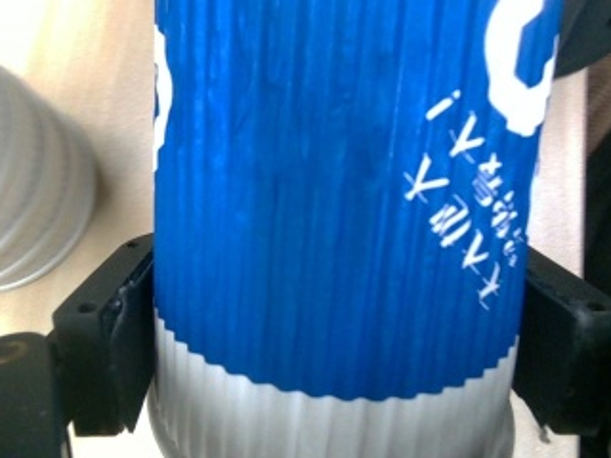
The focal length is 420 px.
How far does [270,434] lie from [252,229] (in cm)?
2.9

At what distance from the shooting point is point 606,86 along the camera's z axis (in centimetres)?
23.7

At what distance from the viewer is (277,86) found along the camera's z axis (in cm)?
4.5

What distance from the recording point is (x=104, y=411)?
6.5 cm

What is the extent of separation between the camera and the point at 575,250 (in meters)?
0.157

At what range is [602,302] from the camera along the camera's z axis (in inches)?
2.54

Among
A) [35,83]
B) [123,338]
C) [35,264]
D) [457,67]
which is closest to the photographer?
[457,67]

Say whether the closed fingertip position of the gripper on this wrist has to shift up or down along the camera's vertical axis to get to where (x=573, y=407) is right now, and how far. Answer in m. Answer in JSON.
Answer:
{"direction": "down", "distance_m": 0.020}

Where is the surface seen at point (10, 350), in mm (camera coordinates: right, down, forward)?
(-45, 18, 60)

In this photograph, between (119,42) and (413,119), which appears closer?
(413,119)

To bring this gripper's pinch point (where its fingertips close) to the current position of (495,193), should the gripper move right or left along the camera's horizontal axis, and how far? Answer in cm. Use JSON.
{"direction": "right", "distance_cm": 2.1}

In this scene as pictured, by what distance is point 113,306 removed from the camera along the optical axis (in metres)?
0.065

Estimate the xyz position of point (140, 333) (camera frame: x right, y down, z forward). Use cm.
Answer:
(-3.0, 1.9, 7.4)

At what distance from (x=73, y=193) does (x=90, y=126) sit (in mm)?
37

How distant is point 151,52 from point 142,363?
0.143 metres

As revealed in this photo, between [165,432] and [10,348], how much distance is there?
29 mm

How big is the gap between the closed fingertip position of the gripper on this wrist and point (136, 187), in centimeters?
8.5

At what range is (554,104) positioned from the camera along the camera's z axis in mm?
171

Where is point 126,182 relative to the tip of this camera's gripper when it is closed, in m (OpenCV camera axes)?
(-0.073, -0.026, 0.045)

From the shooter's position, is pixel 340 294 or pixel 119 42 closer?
pixel 340 294

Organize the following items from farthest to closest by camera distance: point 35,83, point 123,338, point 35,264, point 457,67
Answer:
point 35,83
point 35,264
point 123,338
point 457,67

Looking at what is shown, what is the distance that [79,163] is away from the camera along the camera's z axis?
0.145m

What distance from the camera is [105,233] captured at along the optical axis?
0.508ft

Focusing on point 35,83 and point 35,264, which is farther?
point 35,83

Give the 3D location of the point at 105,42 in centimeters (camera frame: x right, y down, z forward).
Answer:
(-8.6, -8.0, 17.2)

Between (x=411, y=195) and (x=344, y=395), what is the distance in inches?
1.05

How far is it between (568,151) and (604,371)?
129mm
